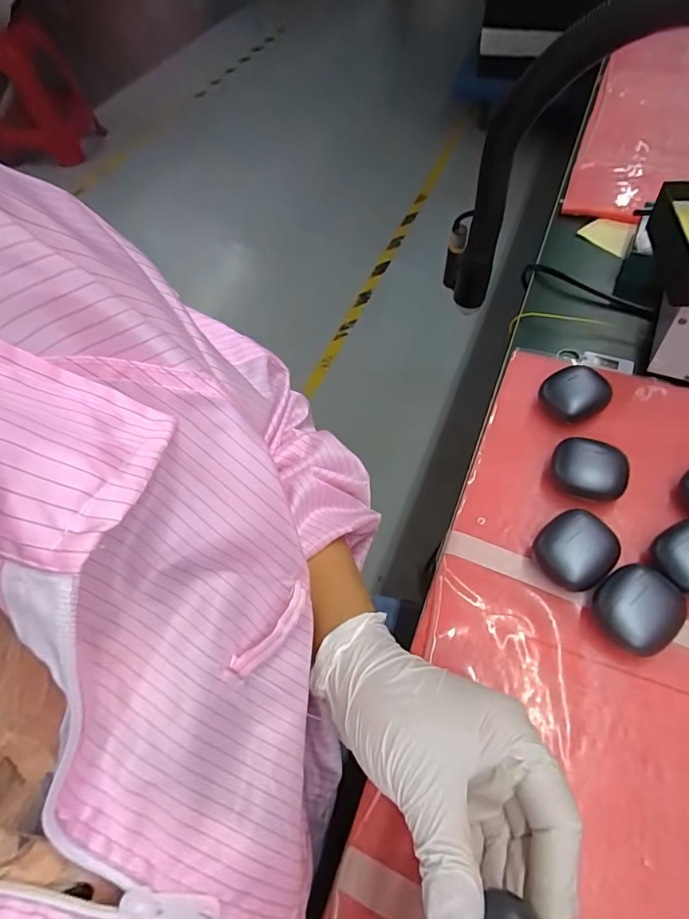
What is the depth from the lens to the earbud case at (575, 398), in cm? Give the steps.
Edges: (537, 394), (612, 394)
True size parallel to the image plane ≈ 6.5 cm
Apparent size = 612 - 537 = 75 px
Focal length ≈ 480 px
Depth = focal length * true size / apparent size = 480 * 6.5 / 75 = 41.6 cm
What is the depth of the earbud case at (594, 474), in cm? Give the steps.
Edges: (549, 469), (629, 469)
True size parallel to the image plane ≈ 6.3 cm
Apparent size = 629 - 549 = 80 px
Depth = focal length * true size / apparent size = 480 * 6.3 / 80 = 37.8 cm
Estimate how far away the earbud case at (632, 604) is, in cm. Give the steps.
Edges: (606, 578), (672, 642)
True size parallel to the image plane ≈ 6.1 cm
Apparent size = sqrt((672 - 606)^2 + (642 - 578)^2) = 92 px
Depth = focal length * true size / apparent size = 480 * 6.1 / 92 = 31.8 cm
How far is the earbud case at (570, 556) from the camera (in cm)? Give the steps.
Edges: (548, 522), (605, 578)
True size parallel to the image plane ≈ 5.7 cm
Apparent size = sqrt((605 - 548)^2 + (578 - 522)^2) = 80 px
Depth = focal length * true size / apparent size = 480 * 5.7 / 80 = 34.2 cm
